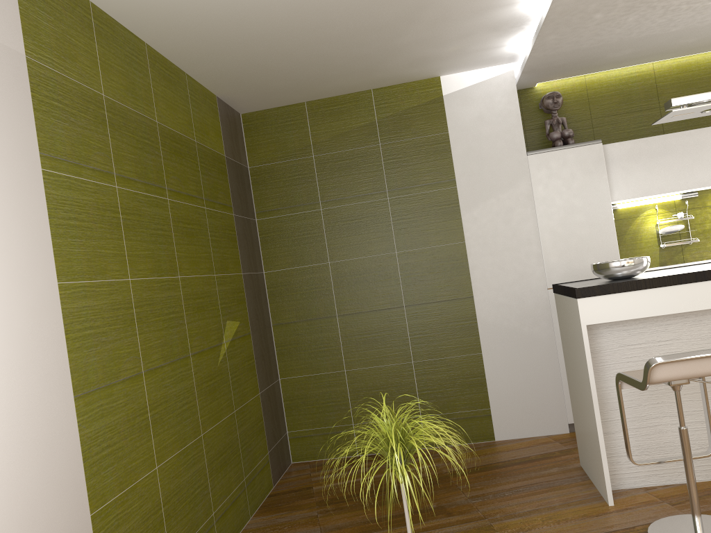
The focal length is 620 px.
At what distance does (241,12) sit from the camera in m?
3.07

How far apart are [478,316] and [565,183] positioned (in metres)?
1.16

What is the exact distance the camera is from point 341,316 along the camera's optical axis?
4.72m

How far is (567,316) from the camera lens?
3.52m

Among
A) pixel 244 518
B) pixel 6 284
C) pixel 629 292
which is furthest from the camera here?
pixel 244 518

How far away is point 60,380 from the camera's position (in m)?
2.14

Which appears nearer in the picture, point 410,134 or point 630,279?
point 630,279

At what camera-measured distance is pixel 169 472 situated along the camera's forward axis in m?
2.81

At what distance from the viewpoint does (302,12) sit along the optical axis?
3174 millimetres

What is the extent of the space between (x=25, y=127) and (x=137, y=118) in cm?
91

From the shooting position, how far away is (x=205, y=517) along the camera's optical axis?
123 inches

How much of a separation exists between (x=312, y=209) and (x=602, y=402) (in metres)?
2.48

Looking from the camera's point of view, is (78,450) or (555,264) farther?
(555,264)

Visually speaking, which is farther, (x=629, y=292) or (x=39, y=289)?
(x=629, y=292)

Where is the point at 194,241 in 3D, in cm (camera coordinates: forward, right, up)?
(352, -92, 14)

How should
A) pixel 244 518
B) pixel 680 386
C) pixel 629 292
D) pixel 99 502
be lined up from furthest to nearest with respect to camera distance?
1. pixel 244 518
2. pixel 629 292
3. pixel 680 386
4. pixel 99 502

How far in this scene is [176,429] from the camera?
2.95 meters

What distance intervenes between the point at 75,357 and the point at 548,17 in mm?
3030

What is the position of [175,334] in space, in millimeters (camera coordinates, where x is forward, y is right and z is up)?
(3091, -904, -340)

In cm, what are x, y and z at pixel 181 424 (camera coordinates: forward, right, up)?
(301, -85, -77)

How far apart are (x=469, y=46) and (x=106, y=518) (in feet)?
11.2

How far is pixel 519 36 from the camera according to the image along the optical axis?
401 cm

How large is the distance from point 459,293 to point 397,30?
1.95 meters
